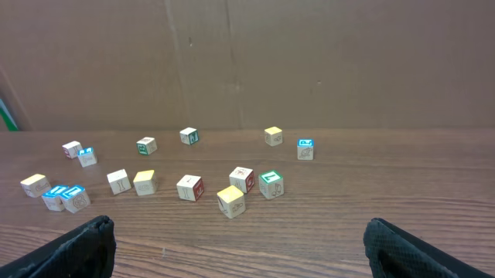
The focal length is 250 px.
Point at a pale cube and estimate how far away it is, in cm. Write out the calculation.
Position in the image: (189, 184)
Endpoints: (176, 185), (204, 189)
Apparent size = √((204 − 176)² + (189 − 185)²) = 28 px
Real size ≈ 4.5 cm
Depth = focal length × real size ÷ apparent size = 250 × 4.5 ÷ 28 = 40.2 cm
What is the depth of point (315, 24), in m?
0.524
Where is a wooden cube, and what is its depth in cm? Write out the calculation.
Position in the image: (230, 195)
Endpoints: (225, 189), (238, 214)
Apparent size = √((238 − 225)² + (214 − 189)²) = 28 px
Real size ≈ 4.1 cm
Depth = focal length × real size ÷ apparent size = 250 × 4.1 ÷ 28 = 36.6 cm
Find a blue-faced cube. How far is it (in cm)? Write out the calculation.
Position in the image: (305, 143)
Endpoints: (305, 139), (305, 159)
Apparent size = 159 − 139 = 20 px
Real size ≈ 3.9 cm
Depth = focal length × real size ÷ apparent size = 250 × 3.9 ÷ 20 = 48.8 cm
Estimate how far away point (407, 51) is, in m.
0.509
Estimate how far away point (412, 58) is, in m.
0.513
